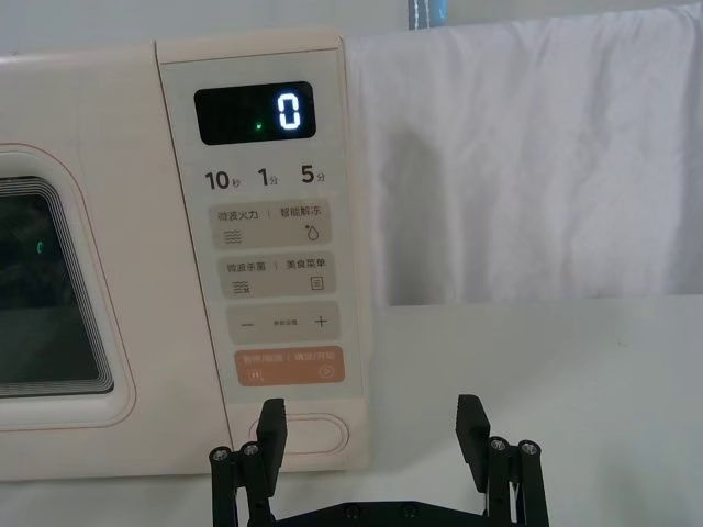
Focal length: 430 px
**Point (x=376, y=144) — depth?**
52.4 cm.

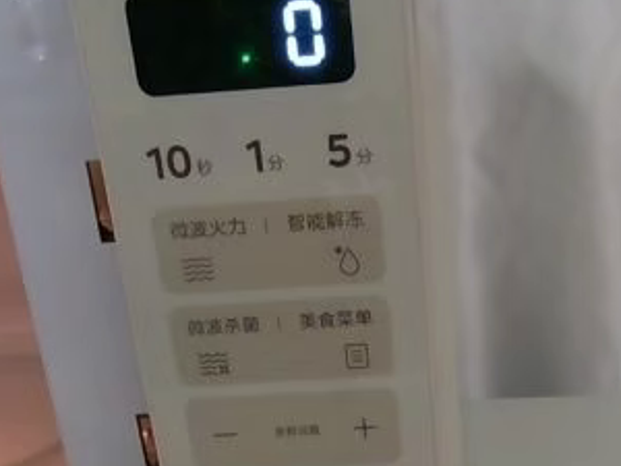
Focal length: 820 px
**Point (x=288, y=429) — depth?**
22.6 cm.

